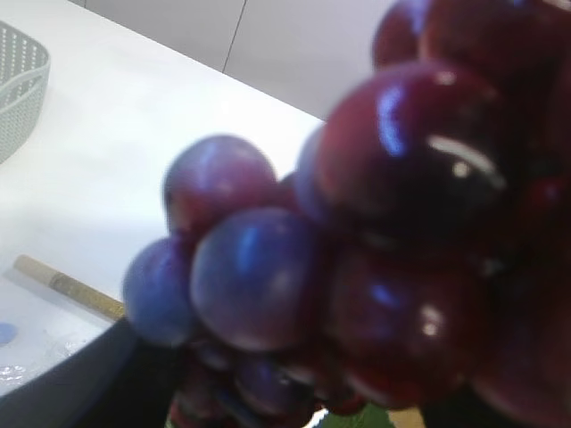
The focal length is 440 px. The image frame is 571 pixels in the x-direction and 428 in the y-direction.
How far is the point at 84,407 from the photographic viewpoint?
0.216 ft

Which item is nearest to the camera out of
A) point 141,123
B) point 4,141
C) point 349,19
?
point 4,141

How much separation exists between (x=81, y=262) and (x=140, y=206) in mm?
85

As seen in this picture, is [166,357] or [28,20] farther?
[28,20]

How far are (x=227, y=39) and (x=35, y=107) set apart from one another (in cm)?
50.6

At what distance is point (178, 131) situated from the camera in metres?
0.543

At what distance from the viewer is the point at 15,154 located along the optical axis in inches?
16.74

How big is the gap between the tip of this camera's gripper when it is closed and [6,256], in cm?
32.5

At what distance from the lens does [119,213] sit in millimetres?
424

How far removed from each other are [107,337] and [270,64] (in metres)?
0.818

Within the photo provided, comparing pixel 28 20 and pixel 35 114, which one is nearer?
pixel 35 114

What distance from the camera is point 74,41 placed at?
23.13 inches

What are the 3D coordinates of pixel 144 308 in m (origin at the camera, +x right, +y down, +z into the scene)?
(-0.025, 0.019, 0.077)

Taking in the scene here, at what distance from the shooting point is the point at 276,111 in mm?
667

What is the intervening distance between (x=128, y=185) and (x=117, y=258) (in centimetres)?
9.1

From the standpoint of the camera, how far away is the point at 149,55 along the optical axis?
636 millimetres

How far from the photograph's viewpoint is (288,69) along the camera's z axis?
0.852m

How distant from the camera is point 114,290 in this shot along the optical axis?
1.209 feet

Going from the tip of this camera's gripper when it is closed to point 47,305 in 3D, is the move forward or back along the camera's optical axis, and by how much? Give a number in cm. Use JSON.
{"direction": "forward", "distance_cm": 21.9}

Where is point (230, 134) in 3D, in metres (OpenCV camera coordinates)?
(-0.073, -0.085, 0.578)

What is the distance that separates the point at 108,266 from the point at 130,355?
32.5 centimetres

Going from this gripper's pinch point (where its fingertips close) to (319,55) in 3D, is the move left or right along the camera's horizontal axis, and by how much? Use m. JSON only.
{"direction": "right", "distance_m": 0.060}

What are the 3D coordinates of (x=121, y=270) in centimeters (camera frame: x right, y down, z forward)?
(-14.3, 6.2, 38.4)

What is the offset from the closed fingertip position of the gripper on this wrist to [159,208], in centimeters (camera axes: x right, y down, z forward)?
(-13.1, -2.2, 32.7)

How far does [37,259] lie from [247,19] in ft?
1.983

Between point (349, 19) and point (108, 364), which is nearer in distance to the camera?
point (108, 364)

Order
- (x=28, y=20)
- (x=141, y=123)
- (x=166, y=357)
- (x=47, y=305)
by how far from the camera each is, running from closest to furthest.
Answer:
(x=166, y=357) < (x=47, y=305) < (x=141, y=123) < (x=28, y=20)
